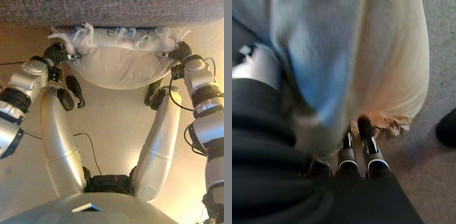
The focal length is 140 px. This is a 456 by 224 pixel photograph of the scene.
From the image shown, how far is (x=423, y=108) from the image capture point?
318 millimetres

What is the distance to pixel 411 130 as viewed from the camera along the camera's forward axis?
328mm

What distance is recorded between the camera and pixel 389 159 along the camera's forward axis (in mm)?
342

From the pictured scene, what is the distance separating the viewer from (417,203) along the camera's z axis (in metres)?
0.33
